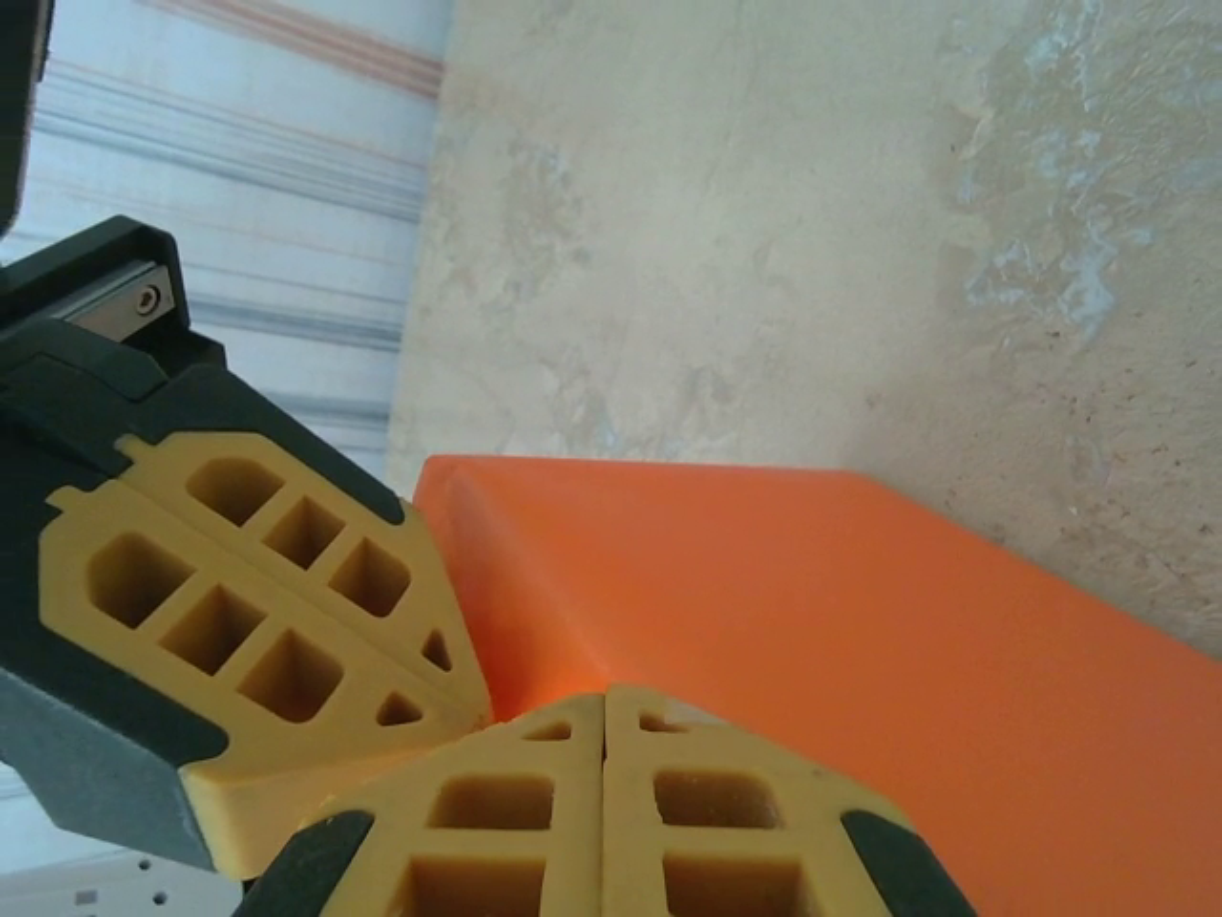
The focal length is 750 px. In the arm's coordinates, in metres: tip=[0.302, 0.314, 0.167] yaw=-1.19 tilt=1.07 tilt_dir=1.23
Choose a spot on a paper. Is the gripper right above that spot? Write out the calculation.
Paper: pixel (821, 612)
Spot straight below the gripper: (785, 699)
Gap right in the image ≈ -0.014 m, after correcting for the viewing angle (in raw pixels, the point is right of the landing spot)
Gap up in the image ≈ 0.011 m
Image right, in the arm's axes = (cos(yaw), sin(yaw)) = (cos(-1.19), sin(-1.19)) = (0.372, -0.928)
Image up, in the arm's axes = (-sin(yaw), cos(yaw)) = (0.928, 0.372)
Move = gap right × image right + gap up × image up = -0.014 × (0.372, -0.928) + 0.011 × (0.928, 0.372) = (0.005, 0.017) m
Target = tip + move = (0.302, 0.314) + (0.005, 0.017) = (0.307, 0.331) m
Length of the move = √(0.005² + 0.017²) = 0.018 m
Lined up (within 0.02 m)? 0.018 < 0.02, so yes
